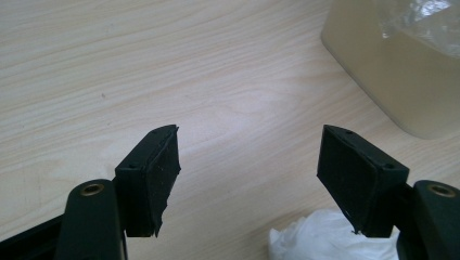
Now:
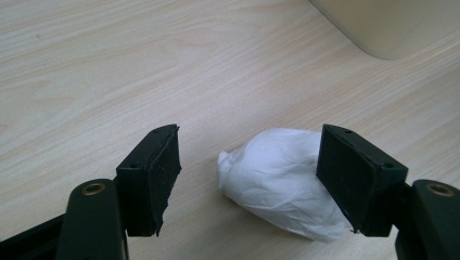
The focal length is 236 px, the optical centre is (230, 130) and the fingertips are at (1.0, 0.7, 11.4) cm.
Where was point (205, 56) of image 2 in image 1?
[253, 126]
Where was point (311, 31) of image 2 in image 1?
[351, 105]
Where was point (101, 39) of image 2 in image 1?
[157, 101]
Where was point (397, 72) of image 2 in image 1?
[434, 152]
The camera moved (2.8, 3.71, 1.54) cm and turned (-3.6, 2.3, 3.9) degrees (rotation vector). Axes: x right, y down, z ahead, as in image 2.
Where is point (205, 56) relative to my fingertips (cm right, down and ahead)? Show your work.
Same point in image 1: (253, 126)
Lens distortion: small
Corrected for the turn = (253, 126) rotated by (3.6, -2.3, -3.9) degrees = (243, 110)
Shift in y = 110 - 56 = 54 px
Pixels from centre = 110 - 130 = -20 px
Depth = (focal length * move down - pixels from centre * move ahead) / shift = (236 * 3.71 - (-20) * 1.54) / 54 = (875.56 - (-30.8)) / 54 = 906.36 / 54 = 16.8 cm
Right of the camera = (x - centre x) * depth / focal length = (205 - 230) * 16.8 / 236 = -1.8 cm
Down from the camera = (y - centre y) * depth / focal length = (56 - 130) * 16.8 / 236 = -5.3 cm
Offset = (right, down, depth) - fingertips = (-1.8, -5.3, 16.8) - (1.0, 0.7, 11.4) = (-2.8, -6.0, 5.4) cm
Would closing now pinch that exact spot? no
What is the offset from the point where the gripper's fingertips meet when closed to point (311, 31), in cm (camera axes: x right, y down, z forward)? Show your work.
Same point in image 1: (351, 105)
Lens distortion: small
Corrected for the turn = (351, 105) rotated by (3.6, -2.3, -3.9) degrees = (338, 83)
Shift in y = 83 - 31 = 52 px
Pixels from centre = 83 - 130 = -47 px
Depth = (focal length * move down - pixels from centre * move ahead) / shift = (236 * 3.71 - (-47) * 1.54) / 52 = (875.56 - (-72.38)) / 52 = 947.94 / 52 = 18.2 cm
Right of the camera = (x - centre x) * depth / focal length = (311 - 230) * 18.2 / 236 = 6.2 cm
Down from the camera = (y - centre y) * depth / focal length = (31 - 130) * 18.2 / 236 = -7.6 cm
Offset = (right, down, depth) - fingertips = (6.2, -7.6, 18.2) - (1.0, 0.7, 11.4) = (5.2, -8.3, 6.8) cm
Would closing now pinch that exact spot? no
